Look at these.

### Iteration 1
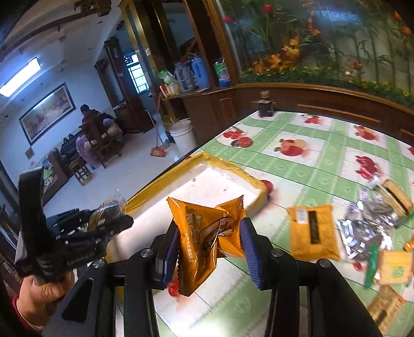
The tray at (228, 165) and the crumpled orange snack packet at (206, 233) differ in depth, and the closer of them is the crumpled orange snack packet.

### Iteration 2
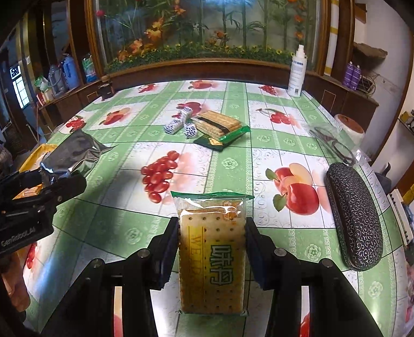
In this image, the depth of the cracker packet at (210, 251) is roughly 10 cm.
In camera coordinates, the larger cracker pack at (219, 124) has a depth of 26 cm.
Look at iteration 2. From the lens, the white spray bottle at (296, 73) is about 38 cm away.
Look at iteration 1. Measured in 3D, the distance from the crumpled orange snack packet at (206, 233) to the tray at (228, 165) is 23 cm.

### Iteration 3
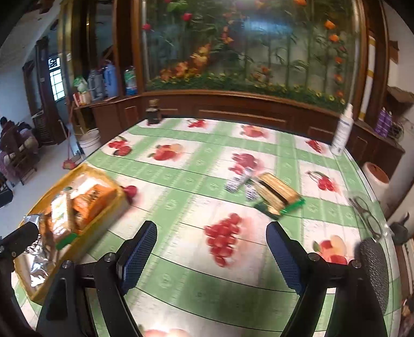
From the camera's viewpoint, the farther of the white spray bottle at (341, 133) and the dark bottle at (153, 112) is the dark bottle.
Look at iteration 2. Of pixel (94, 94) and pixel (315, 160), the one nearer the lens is pixel (315, 160).
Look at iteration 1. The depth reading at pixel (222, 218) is 12 cm.
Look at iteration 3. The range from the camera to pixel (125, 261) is 7 cm.
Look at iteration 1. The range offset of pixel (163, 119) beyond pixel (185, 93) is 75 cm.
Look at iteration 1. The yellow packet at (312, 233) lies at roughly 18 cm from the camera.
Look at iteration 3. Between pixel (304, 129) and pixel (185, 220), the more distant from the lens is pixel (304, 129).
